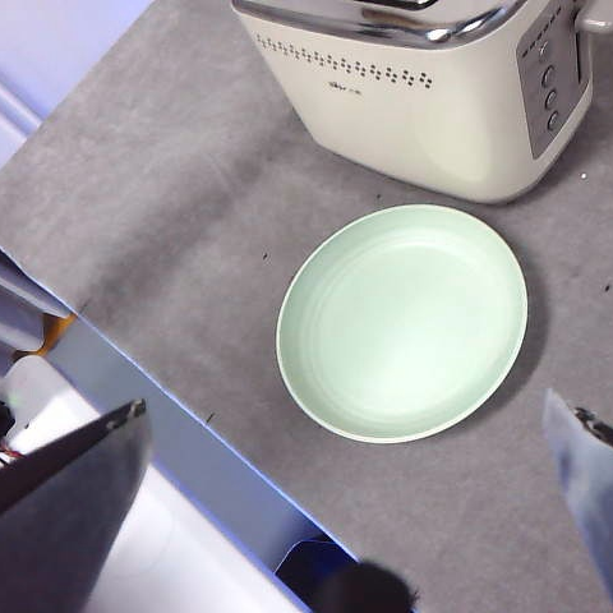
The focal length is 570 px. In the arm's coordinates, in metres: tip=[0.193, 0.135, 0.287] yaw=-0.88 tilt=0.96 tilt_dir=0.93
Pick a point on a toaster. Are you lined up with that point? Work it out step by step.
Toaster: at (446, 88)
Going straight down, the gripper lands at: (492, 571)
Offset right in the image ≈ 0.020 m, ignoring height (the point only appears left of the landing spot because of the viewpoint)
Offset up in the image ≈ 0.257 m
Image right, in the arm's axes = (cos(yaw), sin(yaw)) = (cos(-0.88), sin(-0.88)) = (0.637, -0.771)
Image up, in the arm's axes = (-sin(yaw), cos(yaw)) = (0.771, 0.637)
Move = offset right · image right + offset up · image up = 0.020 · (0.637, -0.771) + 0.257 · (0.771, 0.637) = (0.211, 0.148) m
Target = tip + move = (0.193, 0.135) + (0.211, 0.148) = (0.404, 0.283) m
Distance to move = √(0.211² + 0.148²) = 0.258 m
Lined up (within 0.02 m)? 0.258 ≥ 0.02, so no
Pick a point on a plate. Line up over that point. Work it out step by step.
Plate: at (402, 319)
Going straight down, the gripper lands at: (492, 571)
Offset right in the image ≈ -0.046 m
Offset up in the image ≈ 0.181 m
Image right, in the arm's axes = (cos(yaw), sin(yaw)) = (cos(-0.88), sin(-0.88)) = (0.637, -0.771)
Image up, in the arm's axes = (-sin(yaw), cos(yaw)) = (0.771, 0.637)
Move = offset right · image right + offset up · image up = -0.046 · (0.637, -0.771) + 0.181 · (0.771, 0.637) = (0.110, 0.151) m
Target = tip + move = (0.193, 0.135) + (0.110, 0.151) = (0.303, 0.286) m
Distance to move = √(0.110² + 0.151²) = 0.187 m
Lined up before moving (within 0.02 m)? 0.187 ≥ 0.02, so no
